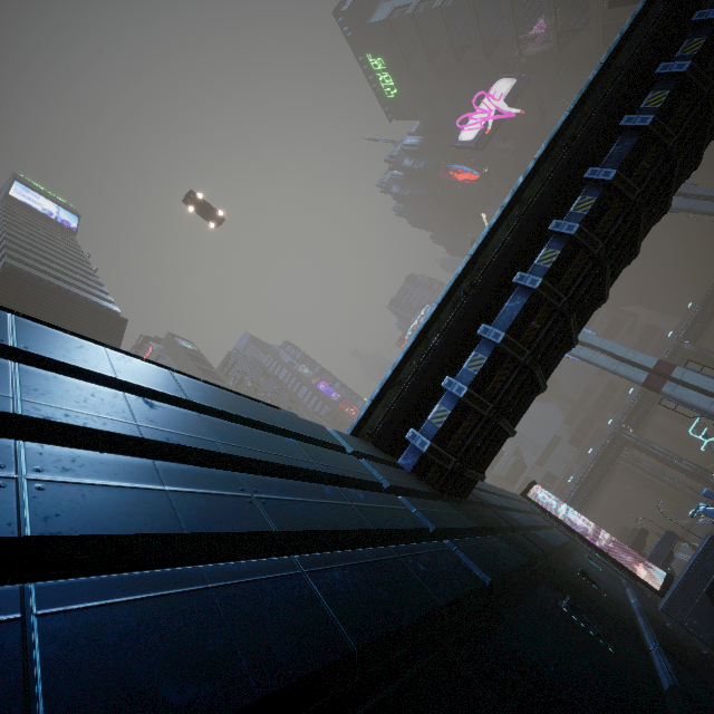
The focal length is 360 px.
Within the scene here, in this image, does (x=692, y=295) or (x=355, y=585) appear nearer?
(x=355, y=585)

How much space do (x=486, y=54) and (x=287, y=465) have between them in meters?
78.5

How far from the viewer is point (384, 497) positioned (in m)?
5.01

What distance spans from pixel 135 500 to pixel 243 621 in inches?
35.8

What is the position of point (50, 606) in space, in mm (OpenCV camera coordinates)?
(-1131, 921, 1318)

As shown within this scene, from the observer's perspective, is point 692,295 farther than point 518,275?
Yes

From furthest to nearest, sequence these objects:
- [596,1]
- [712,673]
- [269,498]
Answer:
1. [596,1]
2. [712,673]
3. [269,498]

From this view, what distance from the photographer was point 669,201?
8477 millimetres

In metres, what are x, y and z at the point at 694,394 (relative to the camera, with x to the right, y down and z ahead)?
(22.02, 2.44, 23.30)

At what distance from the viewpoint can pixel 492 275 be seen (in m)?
7.70

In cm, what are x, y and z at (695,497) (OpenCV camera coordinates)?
(4849, 2005, 5112)

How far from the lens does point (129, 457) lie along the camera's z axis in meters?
2.36

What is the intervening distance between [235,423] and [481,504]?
27.7 feet

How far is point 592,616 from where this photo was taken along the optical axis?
23.6 feet

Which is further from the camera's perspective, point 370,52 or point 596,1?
point 370,52

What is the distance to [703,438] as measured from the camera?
26172mm

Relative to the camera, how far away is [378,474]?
19.6 feet

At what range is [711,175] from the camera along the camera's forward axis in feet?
177

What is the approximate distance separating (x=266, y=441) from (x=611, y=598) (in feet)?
40.4

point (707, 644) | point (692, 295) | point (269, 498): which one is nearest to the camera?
point (269, 498)

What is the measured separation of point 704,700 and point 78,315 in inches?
1566

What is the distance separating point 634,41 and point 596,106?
2.04 m

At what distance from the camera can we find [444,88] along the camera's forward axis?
6975 centimetres
